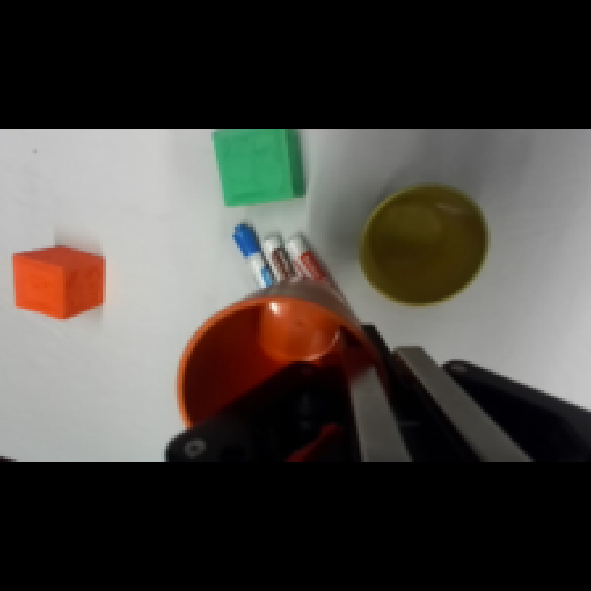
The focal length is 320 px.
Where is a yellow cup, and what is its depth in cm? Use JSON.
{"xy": [423, 244], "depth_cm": 27.6}
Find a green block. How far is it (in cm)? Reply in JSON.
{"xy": [254, 164], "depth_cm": 23.7}
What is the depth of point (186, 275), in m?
0.332
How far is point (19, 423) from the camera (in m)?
0.445
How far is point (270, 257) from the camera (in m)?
0.292
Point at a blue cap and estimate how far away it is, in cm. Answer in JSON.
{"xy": [244, 236], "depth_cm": 29.2}
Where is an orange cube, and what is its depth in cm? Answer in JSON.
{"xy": [59, 280], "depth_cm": 30.3}
